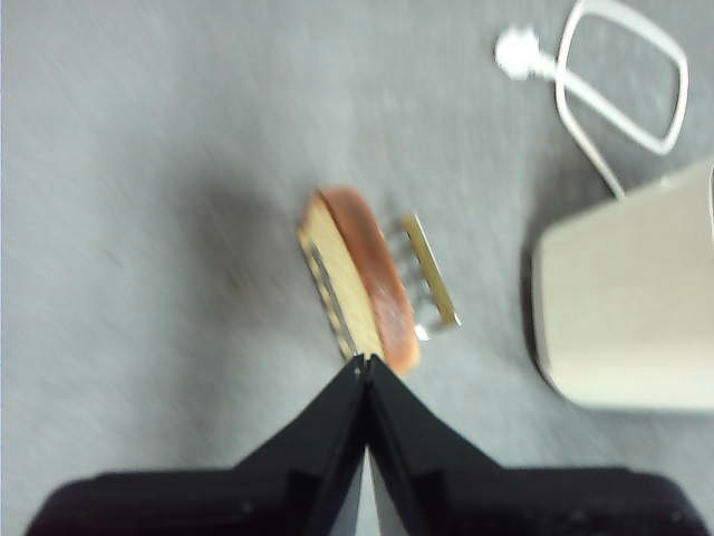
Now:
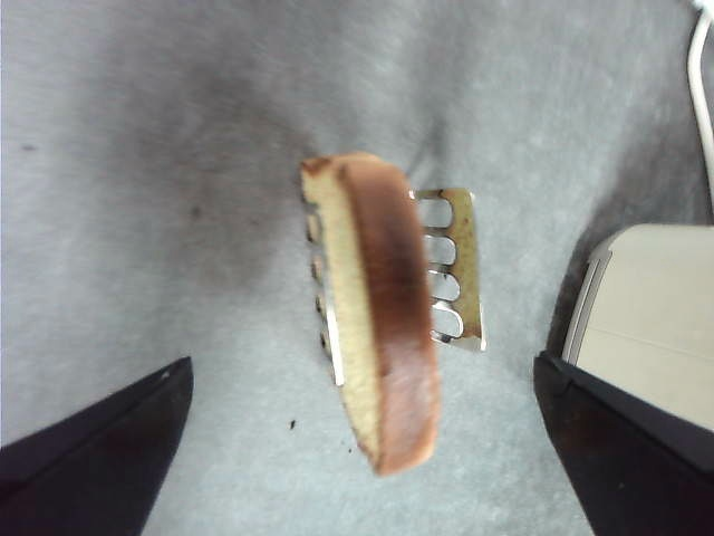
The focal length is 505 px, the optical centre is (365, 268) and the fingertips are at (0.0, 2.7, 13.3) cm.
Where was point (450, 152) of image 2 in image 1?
[402, 208]
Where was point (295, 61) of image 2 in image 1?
[277, 169]
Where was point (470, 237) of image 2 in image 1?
[425, 247]
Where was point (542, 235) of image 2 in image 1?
[490, 251]
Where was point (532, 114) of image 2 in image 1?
[454, 172]
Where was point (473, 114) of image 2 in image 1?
[411, 180]
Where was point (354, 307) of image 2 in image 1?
[347, 272]
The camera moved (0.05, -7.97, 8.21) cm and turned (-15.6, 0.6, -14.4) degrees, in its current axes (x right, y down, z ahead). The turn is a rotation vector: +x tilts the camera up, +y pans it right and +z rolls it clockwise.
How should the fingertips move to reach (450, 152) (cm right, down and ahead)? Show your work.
Match in image 1: (402, 208)
Lens distortion: small
Without the rotation = (402, 208) rotated by (15.6, -0.6, 14.4) degrees = (432, 73)
Parallax in y = 73 - 152 = -79 px
Pixels from centre = 73 - 268 = -195 px
Depth = (focal length · move down - pixels from centre · move ahead) / parallax = (505 · (-7.97) - (-195) · 8.21) / (-79) = (-4024.85 - (-1600.95)) / (-79) = -2423.9 / (-79) = 30.7 cm
Right of the camera = (x - centre x) · depth / focal length = (450 - 365) · 30.7 / 505 = 5.2 cm
Down from the camera = (y - centre y) · depth / focal length = (152 - 268) · 30.7 / 505 = -7.1 cm
Offset = (right, down, depth) - fingertips = (5.2, -7.1, 30.7) - (0.0, 2.7, 13.3) = (5.2, -9.8, 17.4) cm
Between the fingers? no
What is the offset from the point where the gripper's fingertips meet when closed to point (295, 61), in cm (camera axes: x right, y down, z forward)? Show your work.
Match in image 1: (277, 169)
Lens distortion: small
Without the rotation = (277, 169) rotated by (15.6, -0.6, 14.4) degrees = (311, -7)
Parallax in y = -7 - 61 = -68 px
Pixels from centre = -7 - 268 = -275 px
Depth = (focal length · move down - pixels from centre · move ahead) / parallax = (505 · (-7.97) - (-275) · 8.21) / (-68) = (-4024.85 - (-2257.75)) / (-68) = -1767.1 / (-68) = 26.0 cm
Right of the camera = (x - centre x) · depth / focal length = (295 - 365) · 26.0 / 505 = -3.6 cm
Down from the camera = (y - centre y) · depth / focal length = (61 - 268) · 26.0 / 505 = -10.7 cm
Offset = (right, down, depth) - fingertips = (-3.6, -10.7, 26.0) - (0.0, 2.7, 13.3) = (-3.6, -13.4, 12.7) cm
Between the fingers? no
